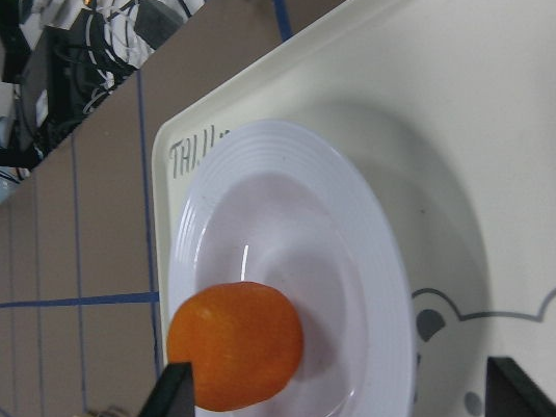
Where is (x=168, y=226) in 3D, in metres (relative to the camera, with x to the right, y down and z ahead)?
(-0.099, 0.016, 0.443)

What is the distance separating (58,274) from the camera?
752mm

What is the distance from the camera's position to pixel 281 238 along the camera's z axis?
317 millimetres

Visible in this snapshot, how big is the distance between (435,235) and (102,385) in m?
0.515

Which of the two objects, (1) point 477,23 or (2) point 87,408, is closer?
(1) point 477,23

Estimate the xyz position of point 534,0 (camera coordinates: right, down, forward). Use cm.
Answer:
(10.2, -8.3, 18.3)

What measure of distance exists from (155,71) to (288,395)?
0.326 m

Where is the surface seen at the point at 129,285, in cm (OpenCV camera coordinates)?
(-16.0, 8.3, 53.2)

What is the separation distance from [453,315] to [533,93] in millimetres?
102

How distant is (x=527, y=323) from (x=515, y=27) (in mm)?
120

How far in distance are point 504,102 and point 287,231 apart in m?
0.159

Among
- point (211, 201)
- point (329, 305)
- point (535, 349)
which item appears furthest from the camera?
point (211, 201)

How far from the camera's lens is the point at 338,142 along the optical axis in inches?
10.77

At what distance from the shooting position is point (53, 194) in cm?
77.3

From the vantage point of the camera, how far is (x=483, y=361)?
204 mm

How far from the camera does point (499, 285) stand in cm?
19.8

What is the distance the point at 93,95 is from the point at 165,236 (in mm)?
383

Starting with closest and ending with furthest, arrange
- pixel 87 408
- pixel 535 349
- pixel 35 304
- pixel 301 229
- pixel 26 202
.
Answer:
pixel 535 349
pixel 301 229
pixel 87 408
pixel 35 304
pixel 26 202

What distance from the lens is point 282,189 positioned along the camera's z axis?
288 mm

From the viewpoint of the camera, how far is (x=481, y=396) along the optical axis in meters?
0.205

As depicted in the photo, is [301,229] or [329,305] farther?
[301,229]

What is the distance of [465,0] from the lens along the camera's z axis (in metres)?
0.207

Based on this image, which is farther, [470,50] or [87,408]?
[87,408]
